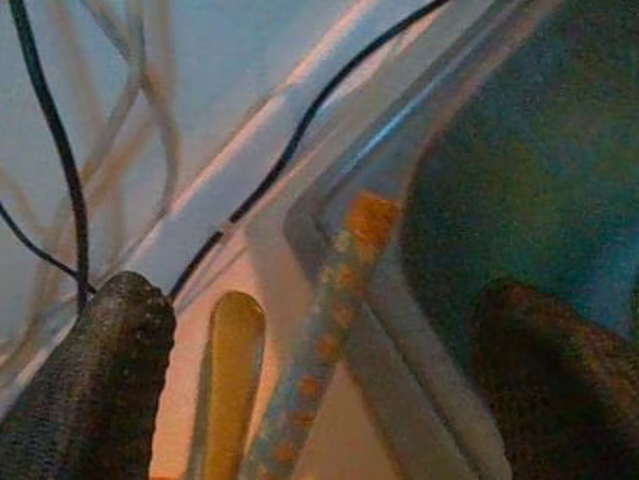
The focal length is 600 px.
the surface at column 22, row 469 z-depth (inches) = 2
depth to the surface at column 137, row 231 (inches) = 16
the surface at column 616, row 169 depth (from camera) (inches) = 13
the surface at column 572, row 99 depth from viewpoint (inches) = 13
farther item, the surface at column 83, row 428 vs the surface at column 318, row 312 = surface at column 318, row 312
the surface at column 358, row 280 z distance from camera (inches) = 4
